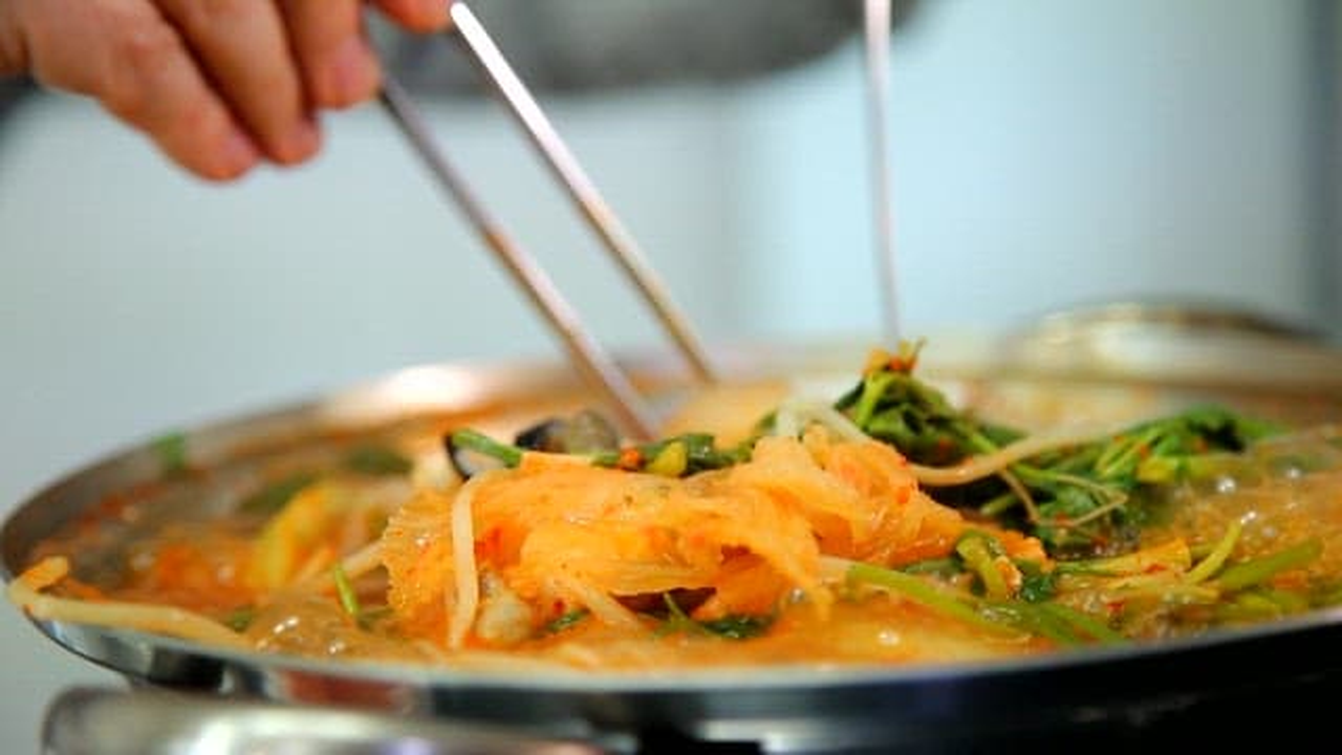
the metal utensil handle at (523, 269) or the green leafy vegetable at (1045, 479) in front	green leafy vegetable
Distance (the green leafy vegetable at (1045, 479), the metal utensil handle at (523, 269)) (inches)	6
